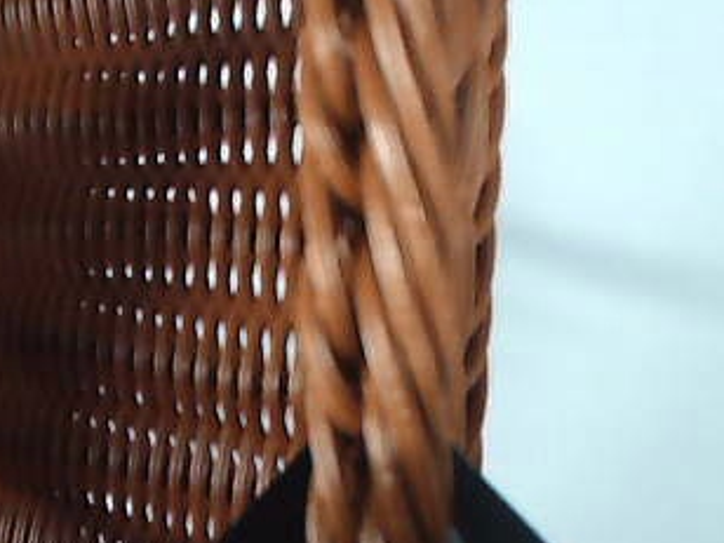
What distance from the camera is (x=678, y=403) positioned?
0.264 metres

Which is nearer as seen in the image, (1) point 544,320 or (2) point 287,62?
(2) point 287,62

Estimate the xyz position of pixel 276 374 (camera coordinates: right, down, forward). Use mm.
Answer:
(-15, 19, 191)

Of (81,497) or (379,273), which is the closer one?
(379,273)

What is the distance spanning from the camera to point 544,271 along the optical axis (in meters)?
0.294

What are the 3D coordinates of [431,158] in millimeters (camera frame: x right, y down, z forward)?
(6, -10, 95)

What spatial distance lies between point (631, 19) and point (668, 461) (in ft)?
0.397

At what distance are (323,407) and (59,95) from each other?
14.7 centimetres

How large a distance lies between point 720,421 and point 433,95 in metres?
0.188

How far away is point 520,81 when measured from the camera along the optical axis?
311mm

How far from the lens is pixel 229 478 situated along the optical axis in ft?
0.648

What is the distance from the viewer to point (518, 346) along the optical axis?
0.966 ft

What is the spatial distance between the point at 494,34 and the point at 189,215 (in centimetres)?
10.5

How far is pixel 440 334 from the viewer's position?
9.7 cm

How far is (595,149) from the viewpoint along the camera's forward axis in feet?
0.956

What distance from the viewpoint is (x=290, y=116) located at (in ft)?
0.628

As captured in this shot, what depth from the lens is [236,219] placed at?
0.645 feet

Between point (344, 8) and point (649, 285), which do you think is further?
point (649, 285)

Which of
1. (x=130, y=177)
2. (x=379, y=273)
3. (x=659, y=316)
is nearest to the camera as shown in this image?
(x=379, y=273)

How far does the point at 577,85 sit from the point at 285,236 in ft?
0.459

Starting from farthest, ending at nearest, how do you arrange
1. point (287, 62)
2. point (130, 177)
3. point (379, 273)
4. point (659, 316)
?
point (659, 316)
point (130, 177)
point (287, 62)
point (379, 273)

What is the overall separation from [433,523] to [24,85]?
0.164 metres

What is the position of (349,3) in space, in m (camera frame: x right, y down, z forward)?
(-0.001, -0.025, 0.097)
